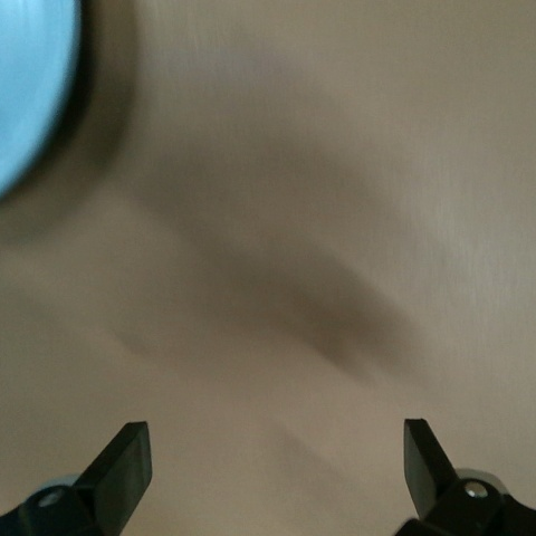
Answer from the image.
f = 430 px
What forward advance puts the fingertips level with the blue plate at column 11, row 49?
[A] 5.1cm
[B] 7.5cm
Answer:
[A]
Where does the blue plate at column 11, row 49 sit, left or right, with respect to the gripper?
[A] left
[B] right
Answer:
[A]
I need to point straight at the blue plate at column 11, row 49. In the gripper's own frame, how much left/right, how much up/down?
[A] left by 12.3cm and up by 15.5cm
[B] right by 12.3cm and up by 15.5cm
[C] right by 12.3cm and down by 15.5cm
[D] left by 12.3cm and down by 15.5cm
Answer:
[A]
